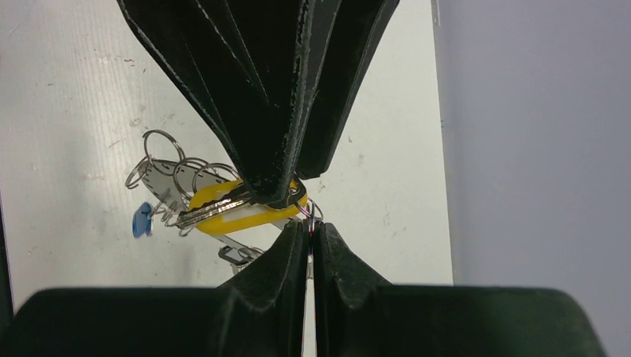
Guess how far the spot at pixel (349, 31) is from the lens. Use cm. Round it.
12
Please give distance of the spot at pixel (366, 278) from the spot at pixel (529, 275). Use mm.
721
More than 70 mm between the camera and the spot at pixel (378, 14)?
yes
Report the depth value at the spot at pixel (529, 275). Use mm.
659
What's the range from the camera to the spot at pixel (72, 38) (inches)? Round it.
13
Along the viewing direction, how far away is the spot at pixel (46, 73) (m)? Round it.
0.31
